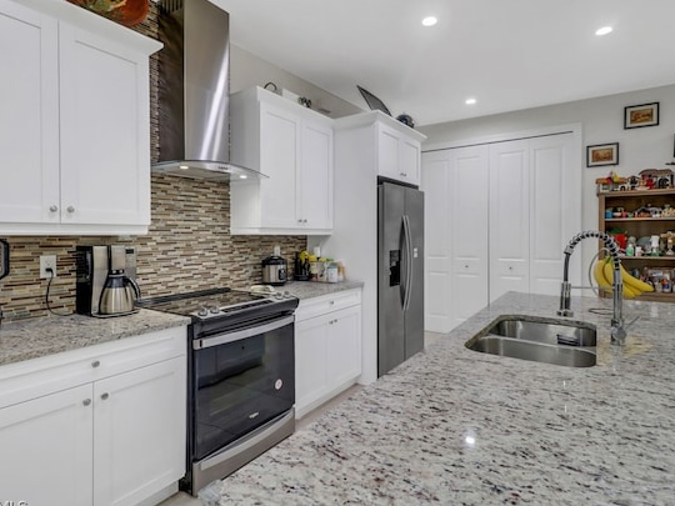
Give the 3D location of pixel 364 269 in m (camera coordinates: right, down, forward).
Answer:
(0.23, 0.14, 3.33)

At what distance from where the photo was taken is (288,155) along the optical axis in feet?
9.73

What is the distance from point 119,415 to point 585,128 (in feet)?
15.7

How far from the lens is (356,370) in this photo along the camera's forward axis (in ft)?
10.8

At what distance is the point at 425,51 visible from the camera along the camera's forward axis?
3052 millimetres

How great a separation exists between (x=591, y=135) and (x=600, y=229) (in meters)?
1.01

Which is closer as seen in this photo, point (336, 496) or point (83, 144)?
point (336, 496)

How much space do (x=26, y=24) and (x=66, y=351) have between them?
1.34 metres

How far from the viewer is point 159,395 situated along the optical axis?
1.79 metres

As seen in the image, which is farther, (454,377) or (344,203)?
(344,203)

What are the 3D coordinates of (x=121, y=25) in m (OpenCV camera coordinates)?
(-1.05, -1.11, 1.94)

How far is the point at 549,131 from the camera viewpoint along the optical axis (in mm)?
4344

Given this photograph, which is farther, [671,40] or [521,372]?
[671,40]

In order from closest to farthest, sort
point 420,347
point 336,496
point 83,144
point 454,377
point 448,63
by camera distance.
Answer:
point 336,496, point 454,377, point 83,144, point 448,63, point 420,347

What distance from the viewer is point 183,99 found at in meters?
2.30

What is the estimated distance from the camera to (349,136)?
3.39 m

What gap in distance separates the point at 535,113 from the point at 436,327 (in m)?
2.84

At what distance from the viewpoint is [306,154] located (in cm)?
316

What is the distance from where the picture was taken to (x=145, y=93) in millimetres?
2035

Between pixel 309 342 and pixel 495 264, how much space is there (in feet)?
9.62

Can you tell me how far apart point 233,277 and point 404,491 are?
2.50 metres

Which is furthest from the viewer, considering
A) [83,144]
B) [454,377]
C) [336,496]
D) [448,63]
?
[448,63]

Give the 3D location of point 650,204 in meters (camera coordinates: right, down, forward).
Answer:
(3.14, -0.49, 3.90)
